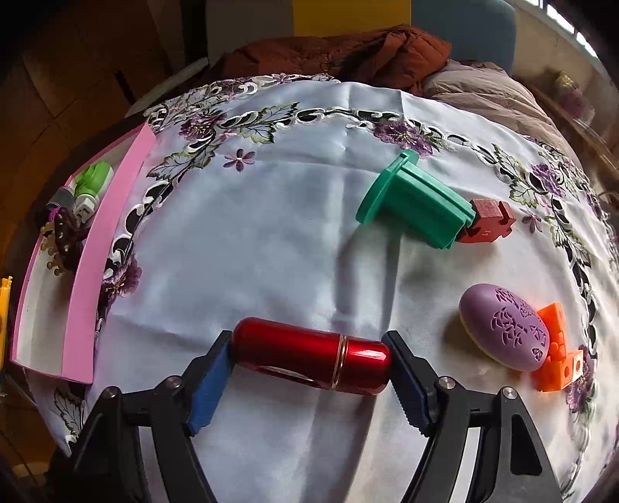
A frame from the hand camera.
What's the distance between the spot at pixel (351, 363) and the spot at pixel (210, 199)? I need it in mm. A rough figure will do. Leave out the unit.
148

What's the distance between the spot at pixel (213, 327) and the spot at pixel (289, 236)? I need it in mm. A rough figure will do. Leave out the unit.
71

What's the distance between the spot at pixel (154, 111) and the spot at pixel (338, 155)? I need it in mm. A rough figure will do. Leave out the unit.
335

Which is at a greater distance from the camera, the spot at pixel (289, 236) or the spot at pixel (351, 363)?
spot at pixel (289, 236)

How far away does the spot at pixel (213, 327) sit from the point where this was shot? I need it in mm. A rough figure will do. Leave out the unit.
123

